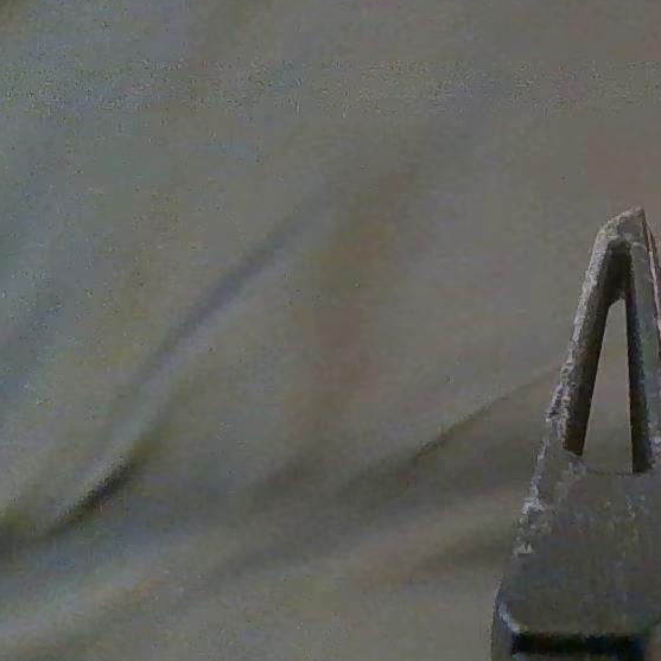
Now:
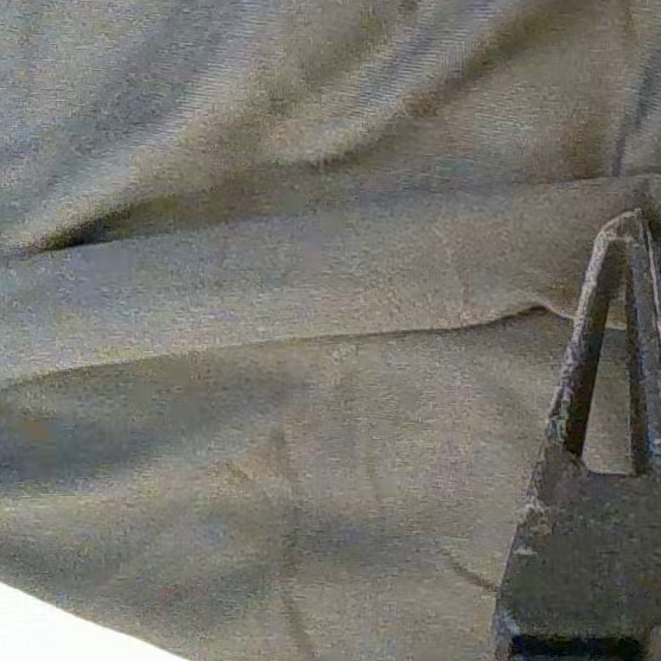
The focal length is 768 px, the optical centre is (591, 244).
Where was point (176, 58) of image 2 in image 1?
[30, 432]
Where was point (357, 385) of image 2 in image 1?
[153, 627]
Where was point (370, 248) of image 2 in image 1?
[150, 536]
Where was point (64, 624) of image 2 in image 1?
out of view
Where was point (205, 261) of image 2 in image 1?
[52, 560]
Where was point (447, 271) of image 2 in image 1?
[195, 544]
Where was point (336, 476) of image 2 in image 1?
out of view
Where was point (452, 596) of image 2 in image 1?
out of view
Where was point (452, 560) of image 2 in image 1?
out of view
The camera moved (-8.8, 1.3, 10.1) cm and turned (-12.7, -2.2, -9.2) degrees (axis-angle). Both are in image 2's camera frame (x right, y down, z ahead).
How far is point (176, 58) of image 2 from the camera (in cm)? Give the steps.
Match in image 1: (30, 432)
Lens distortion: too large to triangulate
Estimated depth ≈ 14.7 cm
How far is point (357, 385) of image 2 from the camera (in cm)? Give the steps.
Match in image 1: (153, 627)
Lens distortion: small
With the camera's turn undone = (153, 627) rotated by (12.7, 2.2, 9.2) degrees = (182, 364)
Parallax in x = 182 − 357 = -175 px
Pixels from centre = 182 − 591 = -409 px
Depth = (focal length × move right − pixels from centre × move ahead) ÷ parallax = (768 × (-8.8) − (-409) × 10.1) ÷ (-175) = (-6758.4 − (-4130.9)) ÷ (-175) = -2627.5 ÷ (-175) = 15.0 cm
